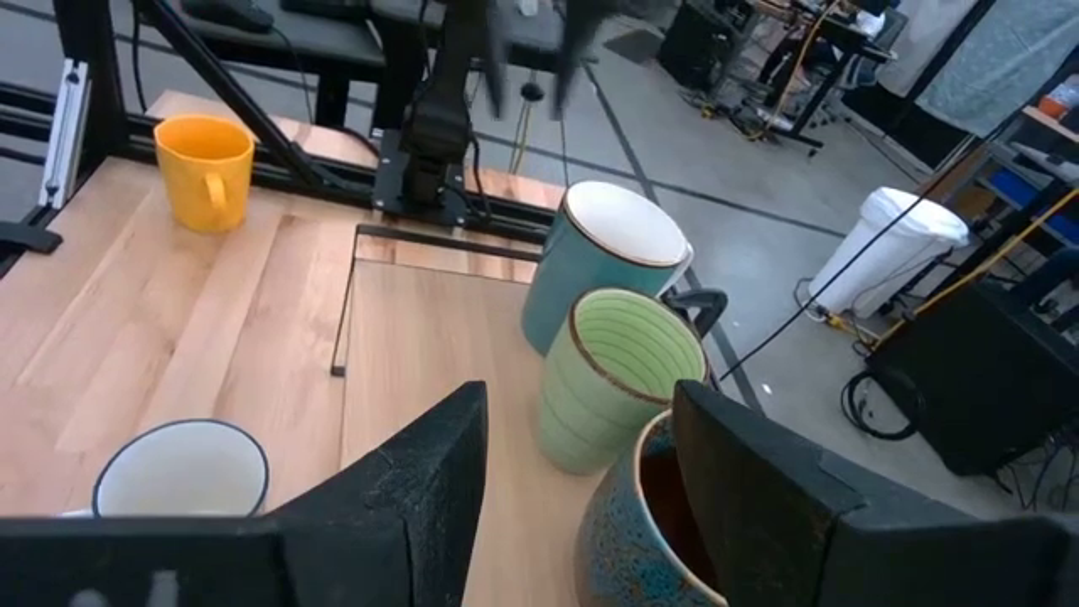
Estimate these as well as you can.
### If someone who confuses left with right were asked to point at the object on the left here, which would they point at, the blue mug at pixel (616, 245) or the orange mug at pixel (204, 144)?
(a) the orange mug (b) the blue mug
b

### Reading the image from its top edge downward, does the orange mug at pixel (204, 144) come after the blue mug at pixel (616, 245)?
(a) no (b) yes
a

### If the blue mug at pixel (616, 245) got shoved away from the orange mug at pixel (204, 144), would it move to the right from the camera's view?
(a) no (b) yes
b

